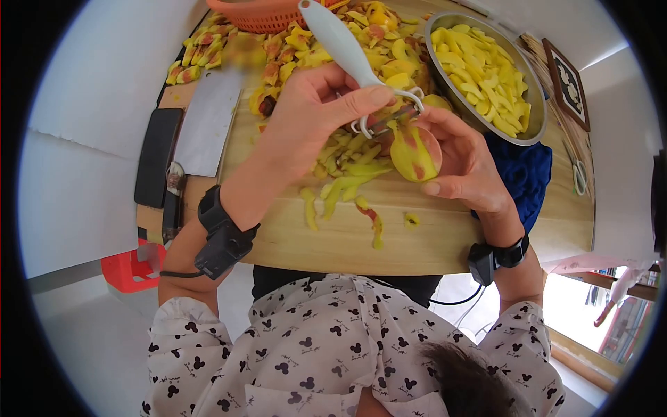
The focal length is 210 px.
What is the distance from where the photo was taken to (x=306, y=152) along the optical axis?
16.1 cm

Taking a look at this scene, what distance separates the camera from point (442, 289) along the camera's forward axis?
1055 mm

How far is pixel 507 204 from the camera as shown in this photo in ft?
0.639

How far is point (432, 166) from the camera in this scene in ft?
0.549

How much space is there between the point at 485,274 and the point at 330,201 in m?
0.236

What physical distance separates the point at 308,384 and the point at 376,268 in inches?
6.62

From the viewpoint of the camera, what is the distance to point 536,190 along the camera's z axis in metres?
0.239

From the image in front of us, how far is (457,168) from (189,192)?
353 mm

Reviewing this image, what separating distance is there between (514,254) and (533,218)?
131 mm

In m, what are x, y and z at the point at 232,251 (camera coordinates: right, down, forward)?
(-0.091, 0.039, 0.155)

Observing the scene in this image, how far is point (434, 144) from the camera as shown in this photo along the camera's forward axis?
162mm

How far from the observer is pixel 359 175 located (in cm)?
26.0

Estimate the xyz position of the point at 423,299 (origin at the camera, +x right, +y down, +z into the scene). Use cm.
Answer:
(19.8, 23.7, 46.4)

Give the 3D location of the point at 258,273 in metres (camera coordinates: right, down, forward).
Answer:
(-0.208, 0.169, 0.471)

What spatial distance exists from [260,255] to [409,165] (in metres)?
0.212

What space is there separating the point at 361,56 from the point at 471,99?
17.1cm

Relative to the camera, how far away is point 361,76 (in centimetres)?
14.6

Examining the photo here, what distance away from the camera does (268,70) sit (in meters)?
0.244
